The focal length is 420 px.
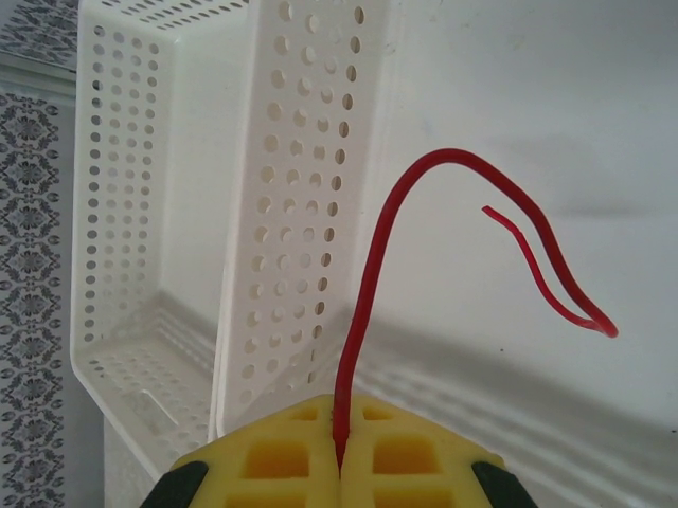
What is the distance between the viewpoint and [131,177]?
398 mm

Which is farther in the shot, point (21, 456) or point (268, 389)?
point (21, 456)

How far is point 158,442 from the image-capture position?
0.298 m

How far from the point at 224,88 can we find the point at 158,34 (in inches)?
4.02

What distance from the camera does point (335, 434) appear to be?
7.2 centimetres

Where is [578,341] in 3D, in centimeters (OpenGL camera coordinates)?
(10.1, -3.5, -17.5)

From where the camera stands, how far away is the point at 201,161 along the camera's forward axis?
1.220 ft

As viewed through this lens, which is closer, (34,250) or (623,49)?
(623,49)

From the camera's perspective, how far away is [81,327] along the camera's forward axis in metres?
0.396

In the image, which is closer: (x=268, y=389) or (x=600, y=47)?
(x=600, y=47)

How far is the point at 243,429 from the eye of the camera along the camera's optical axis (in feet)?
0.244

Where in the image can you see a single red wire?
[375,253]

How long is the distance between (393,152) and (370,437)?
188mm

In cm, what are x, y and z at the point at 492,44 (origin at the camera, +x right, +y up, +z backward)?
(7.1, 10.0, -19.3)

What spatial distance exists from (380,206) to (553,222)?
0.308ft

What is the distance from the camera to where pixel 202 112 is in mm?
368

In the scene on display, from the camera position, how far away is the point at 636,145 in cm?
15.8

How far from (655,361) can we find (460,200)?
0.104 metres
